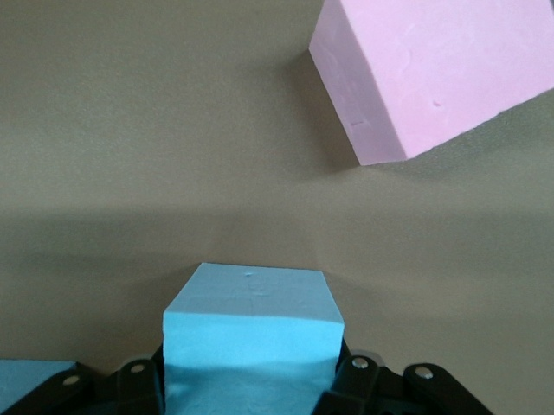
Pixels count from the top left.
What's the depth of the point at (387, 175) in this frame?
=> Roughly 16.6 cm.
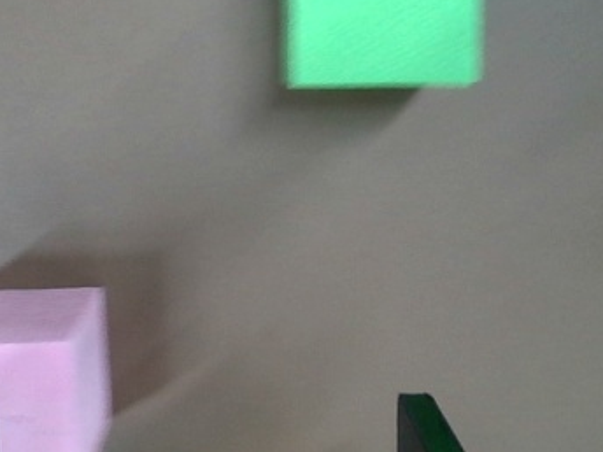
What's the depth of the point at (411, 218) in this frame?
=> Roughly 29.5 cm.
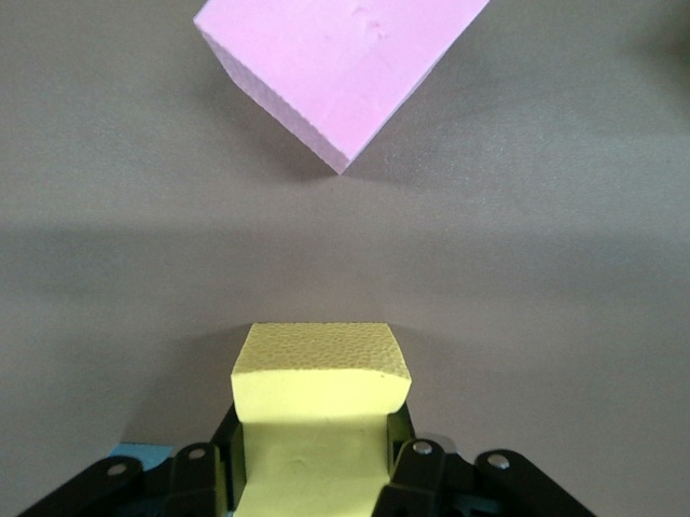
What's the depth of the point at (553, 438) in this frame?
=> Roughly 20.5 cm.
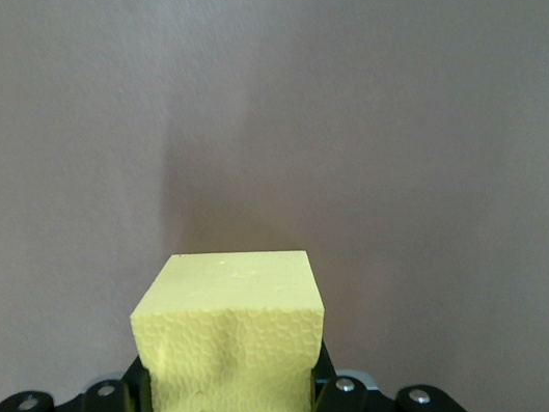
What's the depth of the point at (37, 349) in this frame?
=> Roughly 18.6 cm.
